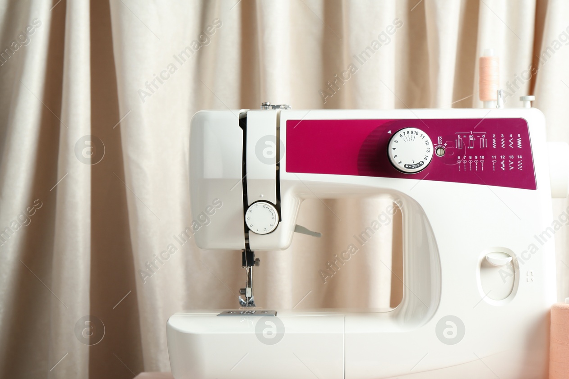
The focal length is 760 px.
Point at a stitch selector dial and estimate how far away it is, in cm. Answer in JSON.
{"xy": [410, 150], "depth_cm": 76.7}
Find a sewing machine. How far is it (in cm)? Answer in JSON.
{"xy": [444, 253], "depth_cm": 77.1}
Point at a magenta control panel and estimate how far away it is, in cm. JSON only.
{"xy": [448, 148], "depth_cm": 78.0}
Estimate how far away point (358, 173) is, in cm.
77.8
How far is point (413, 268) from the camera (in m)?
0.804
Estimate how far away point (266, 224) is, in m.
0.781
